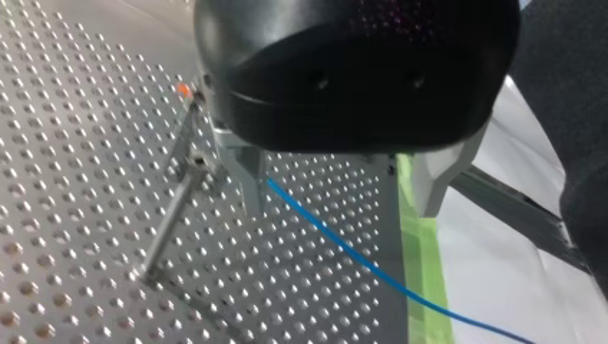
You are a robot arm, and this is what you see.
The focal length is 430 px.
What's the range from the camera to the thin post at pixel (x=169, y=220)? about 26.2 centimeters
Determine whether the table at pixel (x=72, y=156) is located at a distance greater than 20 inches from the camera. no
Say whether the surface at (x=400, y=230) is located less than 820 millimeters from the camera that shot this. yes
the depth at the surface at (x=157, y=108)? about 40.4 centimeters
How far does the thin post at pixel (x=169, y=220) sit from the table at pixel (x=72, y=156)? about 12.7 centimeters
